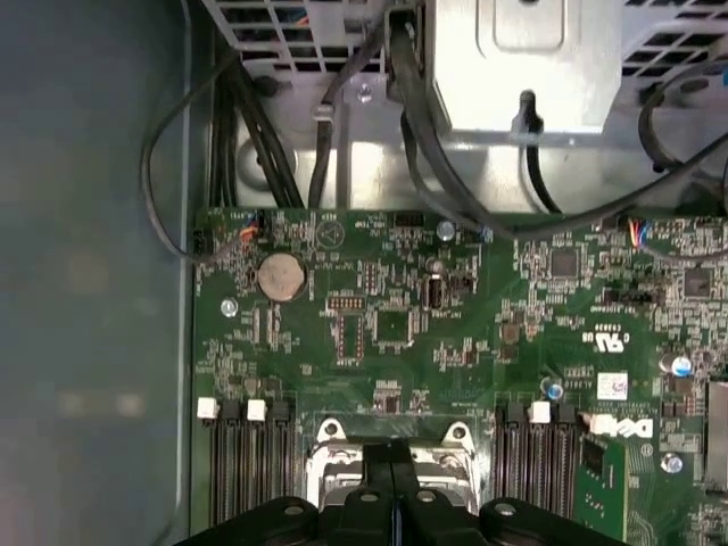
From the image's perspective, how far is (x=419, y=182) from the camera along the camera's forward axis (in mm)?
141

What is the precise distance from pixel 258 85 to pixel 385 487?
18.2cm

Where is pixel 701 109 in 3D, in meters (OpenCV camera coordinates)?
(0.159, -0.079, 0.209)

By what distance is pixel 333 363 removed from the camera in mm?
198

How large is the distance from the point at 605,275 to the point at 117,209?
193 millimetres

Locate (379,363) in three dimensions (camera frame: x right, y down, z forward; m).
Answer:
(0.008, 0.037, 0.198)

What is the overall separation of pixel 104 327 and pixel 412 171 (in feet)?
0.35

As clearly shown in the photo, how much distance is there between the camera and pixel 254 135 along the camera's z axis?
207 millimetres

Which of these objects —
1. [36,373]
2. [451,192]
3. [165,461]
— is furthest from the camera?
[165,461]

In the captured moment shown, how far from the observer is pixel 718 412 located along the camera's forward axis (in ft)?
0.62

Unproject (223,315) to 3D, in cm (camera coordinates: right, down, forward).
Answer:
(-6.1, 1.7, 20.0)

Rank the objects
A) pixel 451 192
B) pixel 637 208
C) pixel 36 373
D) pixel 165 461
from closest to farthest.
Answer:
1. pixel 36 373
2. pixel 451 192
3. pixel 165 461
4. pixel 637 208

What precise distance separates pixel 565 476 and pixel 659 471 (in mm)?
43

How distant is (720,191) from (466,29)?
0.15 metres

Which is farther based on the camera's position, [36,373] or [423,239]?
[423,239]

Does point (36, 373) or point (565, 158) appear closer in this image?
point (36, 373)

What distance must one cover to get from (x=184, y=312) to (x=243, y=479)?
0.08 m

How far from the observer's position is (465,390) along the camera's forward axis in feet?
0.65

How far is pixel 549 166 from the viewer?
209mm

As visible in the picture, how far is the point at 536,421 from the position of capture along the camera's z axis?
179 millimetres

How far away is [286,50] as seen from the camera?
0.605 feet

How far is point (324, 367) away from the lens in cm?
19.8
